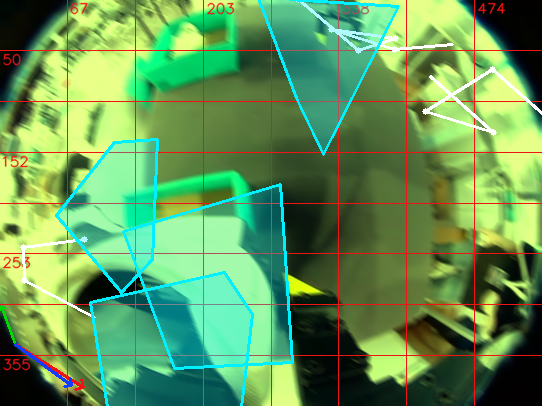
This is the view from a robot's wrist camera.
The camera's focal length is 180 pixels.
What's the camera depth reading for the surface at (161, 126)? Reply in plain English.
Close to 47.4 centimeters.
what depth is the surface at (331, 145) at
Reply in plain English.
About 46.6 centimeters from the camera.
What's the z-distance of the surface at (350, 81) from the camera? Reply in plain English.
The surface at (350, 81) sits about 47.1 centimeters away.
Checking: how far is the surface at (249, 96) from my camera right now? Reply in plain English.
47.2 centimeters.
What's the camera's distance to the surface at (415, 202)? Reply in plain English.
Depth: 45.8 centimeters.
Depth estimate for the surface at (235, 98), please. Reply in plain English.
Depth: 47.3 centimeters.
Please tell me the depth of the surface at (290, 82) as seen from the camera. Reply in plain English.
Around 47.3 centimeters.
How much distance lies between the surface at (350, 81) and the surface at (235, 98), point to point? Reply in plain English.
I'd say 40.4 centimeters.
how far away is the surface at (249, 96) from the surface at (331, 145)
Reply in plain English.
Somewhere around 28.9 centimeters.
